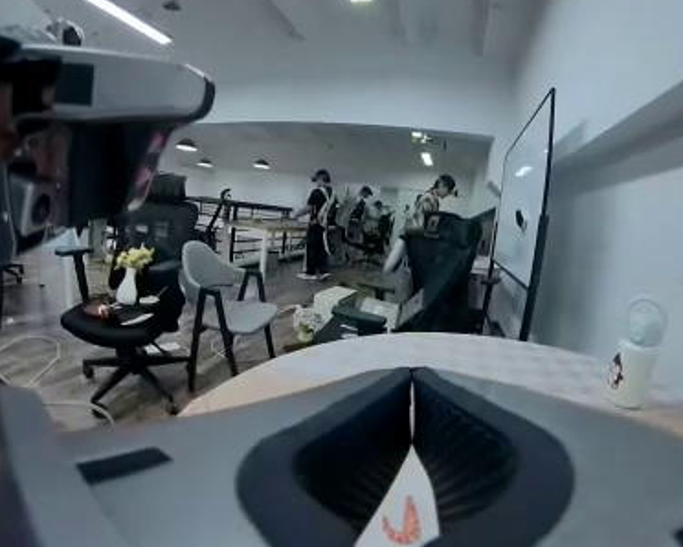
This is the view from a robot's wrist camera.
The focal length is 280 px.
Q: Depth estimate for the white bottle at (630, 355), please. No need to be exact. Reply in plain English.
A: The white bottle at (630, 355) sits about 1ft away.
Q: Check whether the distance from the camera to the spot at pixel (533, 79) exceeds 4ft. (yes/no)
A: yes
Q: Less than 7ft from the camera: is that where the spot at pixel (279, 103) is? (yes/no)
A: no
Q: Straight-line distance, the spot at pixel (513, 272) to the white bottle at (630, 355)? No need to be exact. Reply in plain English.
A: Around 4ft.
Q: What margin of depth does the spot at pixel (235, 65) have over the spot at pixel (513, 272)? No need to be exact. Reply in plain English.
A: The spot at pixel (235, 65) sits 8ft further back.
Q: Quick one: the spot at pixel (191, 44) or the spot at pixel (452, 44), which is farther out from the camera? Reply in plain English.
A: the spot at pixel (191, 44)
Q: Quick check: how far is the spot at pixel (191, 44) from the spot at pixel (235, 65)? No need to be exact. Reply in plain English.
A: Looks like 4ft.
